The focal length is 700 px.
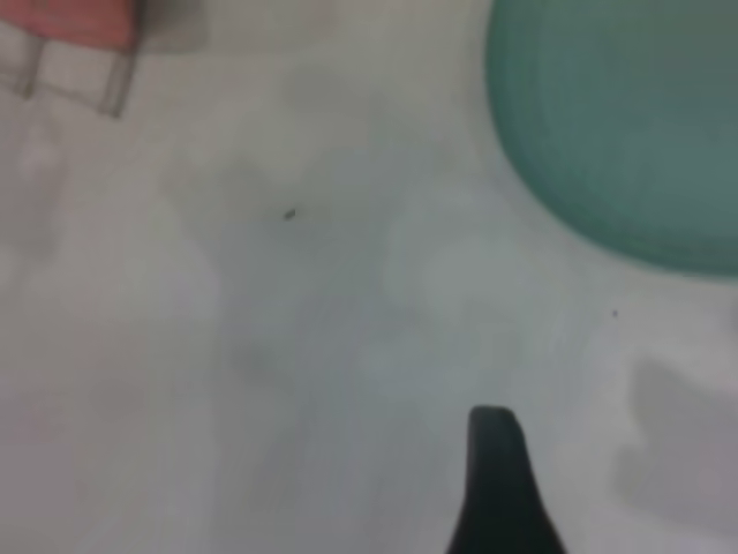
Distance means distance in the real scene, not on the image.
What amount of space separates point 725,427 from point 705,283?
0.057 meters

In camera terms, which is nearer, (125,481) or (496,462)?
(496,462)

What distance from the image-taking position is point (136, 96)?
1.415ft

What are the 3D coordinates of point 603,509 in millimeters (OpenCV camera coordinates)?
(99, 94, 292)

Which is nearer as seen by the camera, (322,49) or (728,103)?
(728,103)

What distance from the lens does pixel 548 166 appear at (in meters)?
0.311

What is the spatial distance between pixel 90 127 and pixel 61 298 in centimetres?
10.9

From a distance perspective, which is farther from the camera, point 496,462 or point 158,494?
point 158,494

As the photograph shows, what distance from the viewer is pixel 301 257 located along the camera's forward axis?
1.211 feet

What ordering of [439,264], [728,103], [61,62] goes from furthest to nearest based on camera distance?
[61,62]
[439,264]
[728,103]

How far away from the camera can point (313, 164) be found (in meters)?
0.372

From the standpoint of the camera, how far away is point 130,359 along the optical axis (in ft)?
1.350

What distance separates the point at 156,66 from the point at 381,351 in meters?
0.228

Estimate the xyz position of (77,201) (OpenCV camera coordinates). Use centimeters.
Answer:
(-17.9, -5.1, 44.4)

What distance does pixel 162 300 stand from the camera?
1.332 feet

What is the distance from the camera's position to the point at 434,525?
12.70 inches

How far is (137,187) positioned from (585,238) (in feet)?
0.861

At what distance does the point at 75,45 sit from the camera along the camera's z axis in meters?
0.456

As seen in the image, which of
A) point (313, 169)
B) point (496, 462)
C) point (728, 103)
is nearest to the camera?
point (496, 462)

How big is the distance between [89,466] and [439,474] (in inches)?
8.60

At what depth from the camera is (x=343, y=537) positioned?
34.2cm

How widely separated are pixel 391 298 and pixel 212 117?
0.511ft

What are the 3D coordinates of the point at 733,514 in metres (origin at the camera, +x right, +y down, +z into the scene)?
(0.143, 0.089, 0.272)
